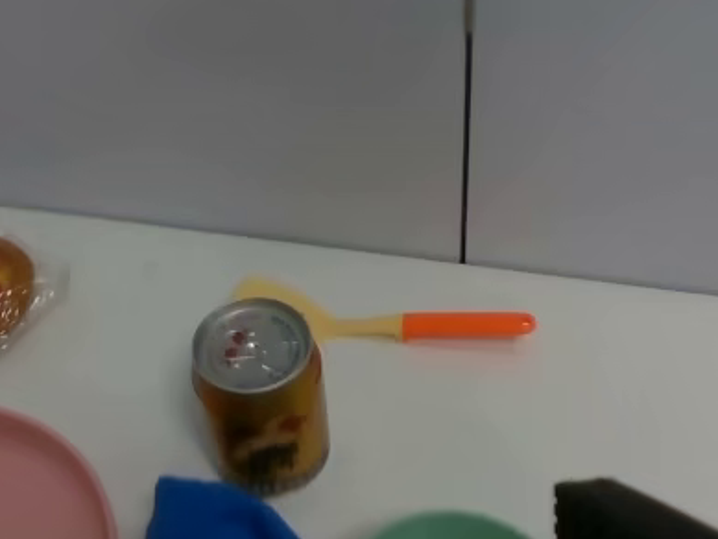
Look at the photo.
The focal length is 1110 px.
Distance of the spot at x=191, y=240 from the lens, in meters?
About 0.739 m
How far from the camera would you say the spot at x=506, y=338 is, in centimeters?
About 65.3 cm
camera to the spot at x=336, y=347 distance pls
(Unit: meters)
About 0.658 m
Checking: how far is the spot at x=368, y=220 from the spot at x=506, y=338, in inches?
About 4.5 in
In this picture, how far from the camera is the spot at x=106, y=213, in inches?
About 29.6 in
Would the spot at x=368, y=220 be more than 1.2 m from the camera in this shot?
No
